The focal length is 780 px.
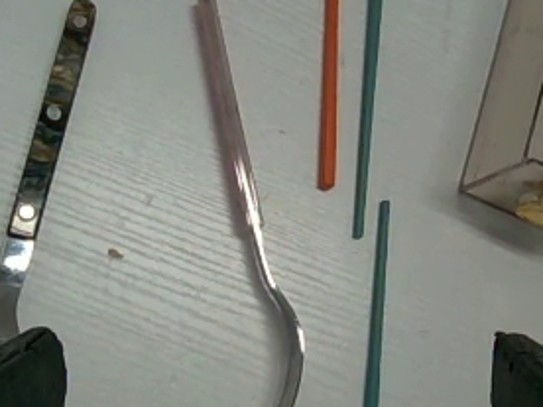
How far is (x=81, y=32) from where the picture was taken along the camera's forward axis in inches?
14.12

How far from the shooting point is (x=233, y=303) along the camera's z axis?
36.0 cm

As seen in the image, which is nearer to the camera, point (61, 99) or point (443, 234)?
point (61, 99)

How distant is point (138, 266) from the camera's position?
35.1cm

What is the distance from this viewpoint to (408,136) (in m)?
0.406

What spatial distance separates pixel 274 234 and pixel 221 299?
41 mm

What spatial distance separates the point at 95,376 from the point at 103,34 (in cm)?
15.7

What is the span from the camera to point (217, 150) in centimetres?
37.3

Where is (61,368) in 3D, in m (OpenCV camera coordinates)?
(-0.041, 0.033, 0.152)

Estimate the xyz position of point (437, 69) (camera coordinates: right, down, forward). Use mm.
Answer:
(90, -72, 420)

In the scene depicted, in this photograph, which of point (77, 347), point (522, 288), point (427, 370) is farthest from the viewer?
point (522, 288)

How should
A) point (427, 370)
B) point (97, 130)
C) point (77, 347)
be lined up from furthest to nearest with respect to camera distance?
point (427, 370), point (97, 130), point (77, 347)

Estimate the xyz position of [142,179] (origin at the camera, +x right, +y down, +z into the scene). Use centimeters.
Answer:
(-5.9, -1.0, 36.0)

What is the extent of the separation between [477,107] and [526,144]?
34 millimetres

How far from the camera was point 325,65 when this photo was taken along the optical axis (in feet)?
1.308

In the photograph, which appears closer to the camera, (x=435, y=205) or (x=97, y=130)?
(x=97, y=130)

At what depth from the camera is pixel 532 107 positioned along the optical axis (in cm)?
43.2

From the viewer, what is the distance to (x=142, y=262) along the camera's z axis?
35.2 cm

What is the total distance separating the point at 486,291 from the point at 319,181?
0.108 metres

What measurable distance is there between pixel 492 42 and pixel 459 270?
0.434ft

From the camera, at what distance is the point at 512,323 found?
1.319 ft

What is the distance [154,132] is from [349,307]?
0.125 m
